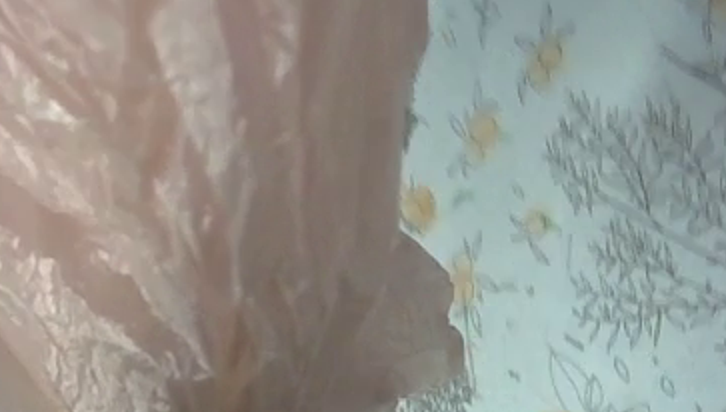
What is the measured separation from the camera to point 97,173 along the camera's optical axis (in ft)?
0.279

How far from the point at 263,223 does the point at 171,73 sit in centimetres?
1.8

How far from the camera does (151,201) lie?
0.280 feet

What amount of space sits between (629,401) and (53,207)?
0.242m

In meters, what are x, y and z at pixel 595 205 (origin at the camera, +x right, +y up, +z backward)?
(0.073, -0.001, -0.302)

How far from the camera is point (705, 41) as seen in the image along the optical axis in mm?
277

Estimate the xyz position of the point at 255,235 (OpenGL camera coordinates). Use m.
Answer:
(-0.011, -0.003, -0.089)

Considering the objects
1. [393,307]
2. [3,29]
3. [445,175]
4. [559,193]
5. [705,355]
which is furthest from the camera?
[445,175]

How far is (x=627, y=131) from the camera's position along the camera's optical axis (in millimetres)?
295

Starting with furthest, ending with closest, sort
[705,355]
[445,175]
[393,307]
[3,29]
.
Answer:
[445,175] > [705,355] > [393,307] > [3,29]

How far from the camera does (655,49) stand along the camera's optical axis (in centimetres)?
28.8

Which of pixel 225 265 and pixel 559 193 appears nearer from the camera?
pixel 225 265

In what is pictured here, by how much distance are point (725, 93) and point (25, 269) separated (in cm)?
23.2

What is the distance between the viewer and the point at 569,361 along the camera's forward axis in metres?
0.307

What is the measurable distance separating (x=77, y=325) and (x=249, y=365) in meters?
0.019

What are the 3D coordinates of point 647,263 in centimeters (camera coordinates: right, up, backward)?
(8.5, -1.8, -28.8)

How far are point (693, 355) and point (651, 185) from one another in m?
0.053

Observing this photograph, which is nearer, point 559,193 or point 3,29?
point 3,29

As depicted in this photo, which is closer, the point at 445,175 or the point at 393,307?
the point at 393,307

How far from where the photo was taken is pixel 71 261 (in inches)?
3.43

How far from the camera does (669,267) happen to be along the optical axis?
283 mm

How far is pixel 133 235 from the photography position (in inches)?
3.38
